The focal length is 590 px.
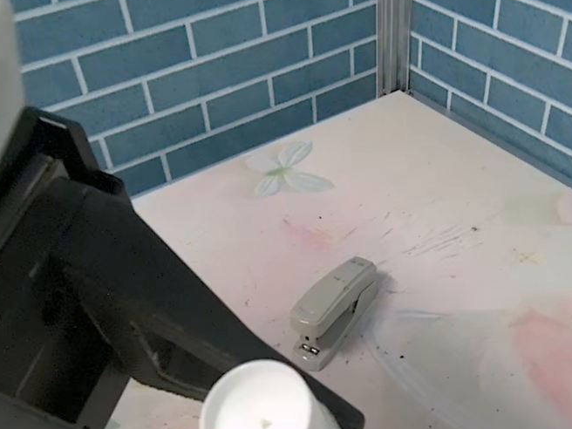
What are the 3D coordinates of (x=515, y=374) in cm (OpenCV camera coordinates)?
(18.2, 11.7, 43.7)

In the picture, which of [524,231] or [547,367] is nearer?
[547,367]

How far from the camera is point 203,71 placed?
0.741 m

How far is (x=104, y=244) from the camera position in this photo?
0.137 metres

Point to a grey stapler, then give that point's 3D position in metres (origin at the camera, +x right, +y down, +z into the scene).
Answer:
(332,307), at (0.038, 0.070, 0.460)

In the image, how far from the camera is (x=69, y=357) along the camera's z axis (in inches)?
6.20

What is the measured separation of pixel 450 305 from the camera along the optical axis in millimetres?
503

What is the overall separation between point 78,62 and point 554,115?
1.669 feet

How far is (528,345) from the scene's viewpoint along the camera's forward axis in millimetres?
457

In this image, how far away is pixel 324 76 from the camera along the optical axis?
83.8cm

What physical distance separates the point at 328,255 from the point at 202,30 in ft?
0.977

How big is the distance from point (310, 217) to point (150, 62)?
0.243 m

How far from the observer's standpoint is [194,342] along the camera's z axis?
0.441 ft

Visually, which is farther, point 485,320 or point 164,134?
point 164,134

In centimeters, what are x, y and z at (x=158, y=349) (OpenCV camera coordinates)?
(-3.4, 3.5, 15.8)

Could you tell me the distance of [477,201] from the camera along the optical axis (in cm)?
61.8

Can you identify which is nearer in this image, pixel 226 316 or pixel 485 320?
pixel 226 316

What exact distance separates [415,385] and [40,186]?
0.354 m
